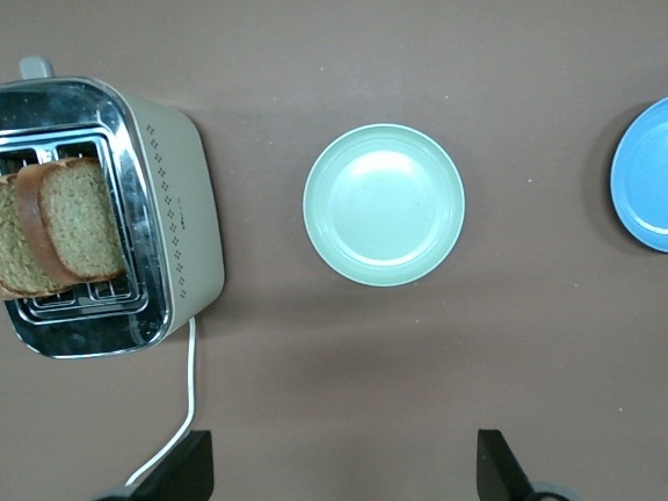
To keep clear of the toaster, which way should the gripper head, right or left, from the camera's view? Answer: Right
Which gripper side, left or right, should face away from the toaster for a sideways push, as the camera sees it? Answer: Right
